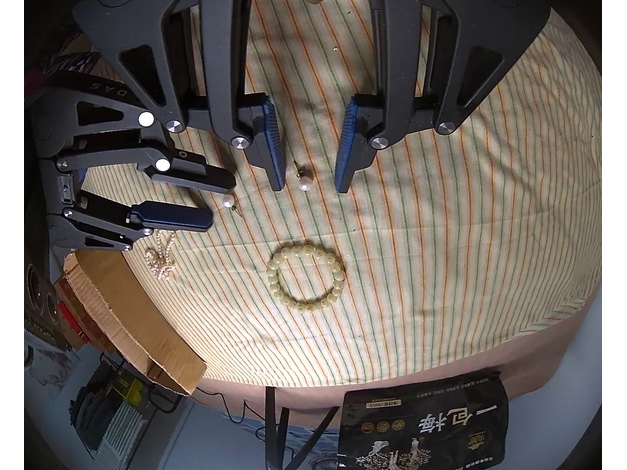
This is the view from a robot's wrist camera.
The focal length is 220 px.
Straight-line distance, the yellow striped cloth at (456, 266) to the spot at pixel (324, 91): 143 mm.
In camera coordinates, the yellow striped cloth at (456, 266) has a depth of 135 mm.
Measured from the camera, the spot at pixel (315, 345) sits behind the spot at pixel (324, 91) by 100 mm.
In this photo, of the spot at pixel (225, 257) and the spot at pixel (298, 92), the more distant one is the spot at pixel (225, 257).
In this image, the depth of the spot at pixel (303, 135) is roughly 116 mm.
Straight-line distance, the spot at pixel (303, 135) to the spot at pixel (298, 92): 26 mm.
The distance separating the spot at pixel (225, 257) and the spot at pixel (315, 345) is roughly 120 mm.
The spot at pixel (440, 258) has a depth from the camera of 135 mm.
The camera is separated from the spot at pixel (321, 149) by 118 mm.
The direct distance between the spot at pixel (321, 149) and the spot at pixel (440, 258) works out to 106 mm.
